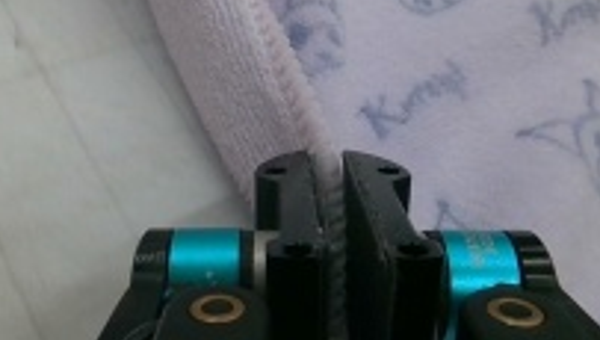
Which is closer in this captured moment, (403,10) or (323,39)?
(323,39)

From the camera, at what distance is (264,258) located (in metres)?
0.079

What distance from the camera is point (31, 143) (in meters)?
0.112

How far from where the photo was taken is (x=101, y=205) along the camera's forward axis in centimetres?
10.9

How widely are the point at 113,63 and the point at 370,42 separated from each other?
0.182 ft

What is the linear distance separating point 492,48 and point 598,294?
0.066 m

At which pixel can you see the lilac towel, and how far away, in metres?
(583,13), 0.180 metres

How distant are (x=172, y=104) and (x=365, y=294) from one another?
57 mm

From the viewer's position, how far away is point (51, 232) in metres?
0.104

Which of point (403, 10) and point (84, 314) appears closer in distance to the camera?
point (84, 314)

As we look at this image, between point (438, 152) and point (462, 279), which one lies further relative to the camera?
point (438, 152)

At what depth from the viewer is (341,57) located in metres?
0.135

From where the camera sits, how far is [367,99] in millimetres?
130

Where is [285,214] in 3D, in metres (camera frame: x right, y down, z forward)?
(-0.002, 0.006, 0.083)

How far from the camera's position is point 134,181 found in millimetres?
114

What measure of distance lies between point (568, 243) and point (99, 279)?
88mm

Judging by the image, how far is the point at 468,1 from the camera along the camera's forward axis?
0.168m

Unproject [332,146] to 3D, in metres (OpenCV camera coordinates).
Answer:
(0.005, -0.004, 0.102)
